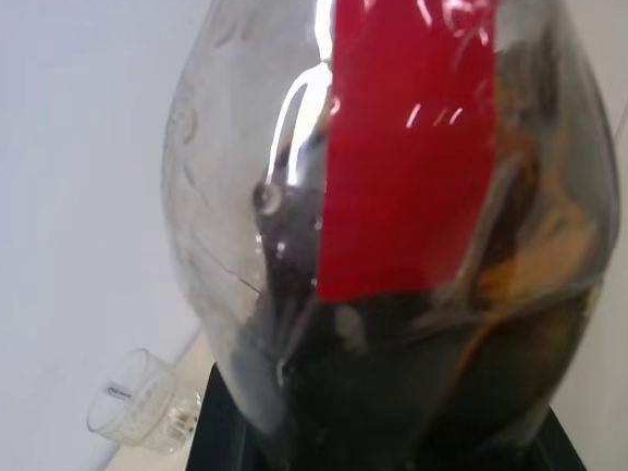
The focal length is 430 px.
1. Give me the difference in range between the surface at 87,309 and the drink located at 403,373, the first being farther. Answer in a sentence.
The distance from the camera to the surface at 87,309 exceeds that to the drink located at 403,373 by 15.4 in.
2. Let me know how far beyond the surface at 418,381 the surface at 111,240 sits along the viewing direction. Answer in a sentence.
From the viewpoint, the surface at 111,240 is farther than the surface at 418,381 by approximately 16.0 in.
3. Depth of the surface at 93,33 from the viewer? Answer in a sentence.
Seen from the camera, the surface at 93,33 lies at a depth of 17.3 in.
